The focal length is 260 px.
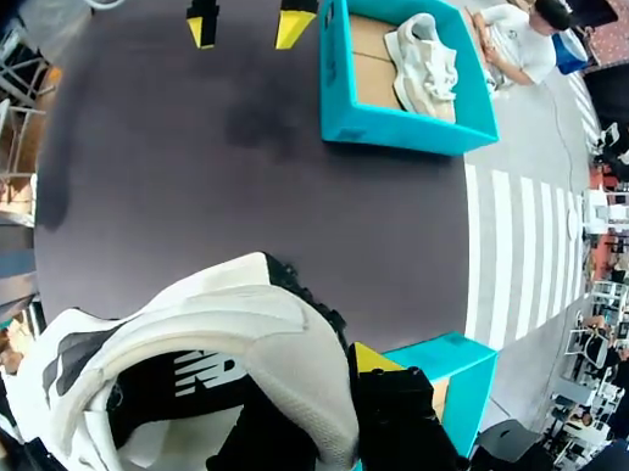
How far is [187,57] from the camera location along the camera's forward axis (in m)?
0.37

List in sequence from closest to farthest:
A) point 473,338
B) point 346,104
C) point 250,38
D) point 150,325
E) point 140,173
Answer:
point 150,325 < point 346,104 < point 140,173 < point 250,38 < point 473,338

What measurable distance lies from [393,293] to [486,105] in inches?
16.49

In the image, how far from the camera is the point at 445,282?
49.2 cm

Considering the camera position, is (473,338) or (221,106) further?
(473,338)

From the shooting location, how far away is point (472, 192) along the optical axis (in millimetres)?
1456

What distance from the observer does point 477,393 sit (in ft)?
1.30

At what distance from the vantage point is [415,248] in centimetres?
47.4

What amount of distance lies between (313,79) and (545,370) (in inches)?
149.20

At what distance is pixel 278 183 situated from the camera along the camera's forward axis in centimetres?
41.6

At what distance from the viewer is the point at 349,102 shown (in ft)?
0.99

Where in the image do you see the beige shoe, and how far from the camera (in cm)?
(426, 61), 36.8 cm

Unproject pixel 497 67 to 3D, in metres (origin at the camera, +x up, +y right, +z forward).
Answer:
(0.947, 0.953, 0.898)

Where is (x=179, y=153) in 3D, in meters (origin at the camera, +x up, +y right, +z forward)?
(0.139, -0.229, 0.377)

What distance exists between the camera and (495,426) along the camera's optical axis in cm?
108.9

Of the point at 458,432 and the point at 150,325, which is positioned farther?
the point at 458,432

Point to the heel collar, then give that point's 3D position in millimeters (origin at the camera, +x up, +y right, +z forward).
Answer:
[238, 353], at (-36, -24, 71)

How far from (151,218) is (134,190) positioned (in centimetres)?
6.3

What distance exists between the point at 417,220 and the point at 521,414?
3.53 metres
